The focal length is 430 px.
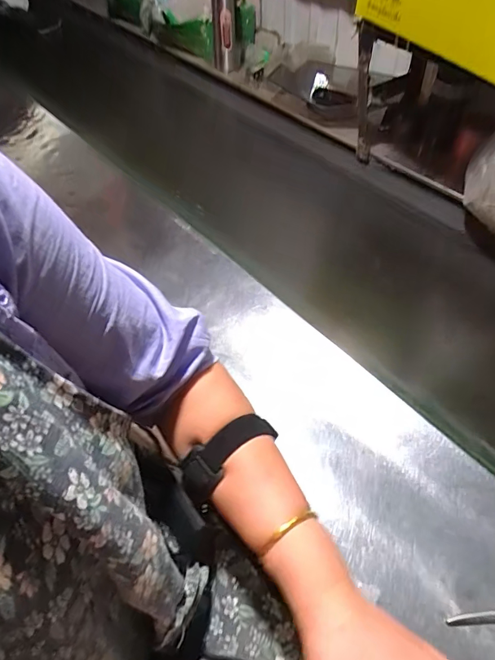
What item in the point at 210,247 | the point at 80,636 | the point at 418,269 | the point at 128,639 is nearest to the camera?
the point at 80,636

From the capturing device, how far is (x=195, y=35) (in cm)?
119.2

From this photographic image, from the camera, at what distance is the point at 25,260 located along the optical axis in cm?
21.1

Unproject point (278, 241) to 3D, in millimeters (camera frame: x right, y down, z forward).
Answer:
(81, -232, 1106)

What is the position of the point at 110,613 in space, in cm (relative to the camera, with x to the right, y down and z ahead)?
(-9.5, 19.7, 30.2)

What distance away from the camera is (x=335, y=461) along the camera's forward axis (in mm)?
508

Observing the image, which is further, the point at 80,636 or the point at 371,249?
the point at 371,249

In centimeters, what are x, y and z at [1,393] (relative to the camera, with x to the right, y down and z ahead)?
(-10.6, 2.7, 18.7)

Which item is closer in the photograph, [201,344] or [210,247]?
[201,344]

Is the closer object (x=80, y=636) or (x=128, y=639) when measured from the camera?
(x=80, y=636)

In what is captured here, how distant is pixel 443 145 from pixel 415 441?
2.532 feet

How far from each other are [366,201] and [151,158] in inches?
33.27

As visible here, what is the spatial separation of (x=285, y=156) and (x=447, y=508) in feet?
2.524

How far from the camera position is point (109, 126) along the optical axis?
5.067 feet

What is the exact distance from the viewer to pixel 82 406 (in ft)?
0.839

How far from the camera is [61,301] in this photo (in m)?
0.241

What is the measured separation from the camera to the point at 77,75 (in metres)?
1.511

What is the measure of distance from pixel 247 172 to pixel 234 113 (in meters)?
0.162

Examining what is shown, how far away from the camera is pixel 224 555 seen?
0.388m

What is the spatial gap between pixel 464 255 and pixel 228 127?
27.09 inches

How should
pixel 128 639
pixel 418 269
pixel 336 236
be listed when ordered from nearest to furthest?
pixel 128 639
pixel 418 269
pixel 336 236

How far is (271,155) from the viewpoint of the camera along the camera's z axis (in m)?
0.981

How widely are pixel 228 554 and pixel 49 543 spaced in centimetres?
20.6
